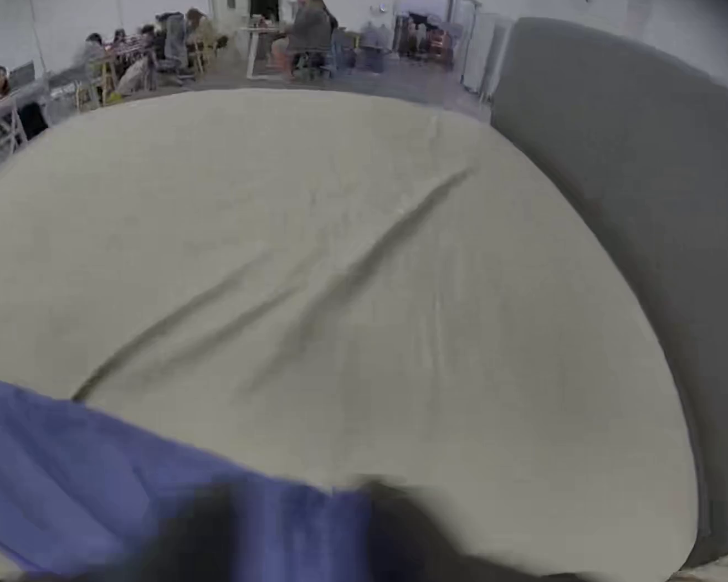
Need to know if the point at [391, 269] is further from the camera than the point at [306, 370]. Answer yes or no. Yes
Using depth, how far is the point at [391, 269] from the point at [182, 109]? Roughly 953 millimetres.
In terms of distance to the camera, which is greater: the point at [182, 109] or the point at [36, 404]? The point at [182, 109] sits farther back.
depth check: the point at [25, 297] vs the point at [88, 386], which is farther The point at [25, 297] lies farther out.
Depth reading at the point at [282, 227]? 414 millimetres.
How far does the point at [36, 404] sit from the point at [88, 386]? About 61 millimetres.
